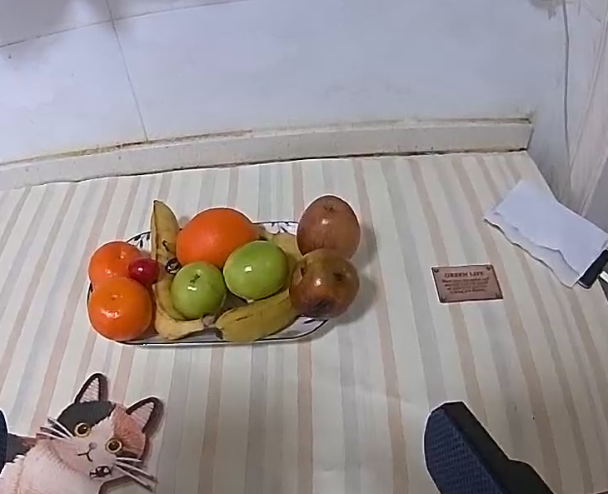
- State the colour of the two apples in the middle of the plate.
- Green
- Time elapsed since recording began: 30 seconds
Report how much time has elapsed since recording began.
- 30 seconds have elapsed since recording began.
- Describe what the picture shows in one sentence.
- A plate piled with assorted fruit sits on a striped tabletop against a pale wall, with a cat-shaped item, a small brown label and some white paper nearby.
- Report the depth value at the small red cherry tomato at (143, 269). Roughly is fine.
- Around 19 inches.
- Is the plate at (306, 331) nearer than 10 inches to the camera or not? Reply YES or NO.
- NO.
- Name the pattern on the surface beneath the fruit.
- Pastel stripes
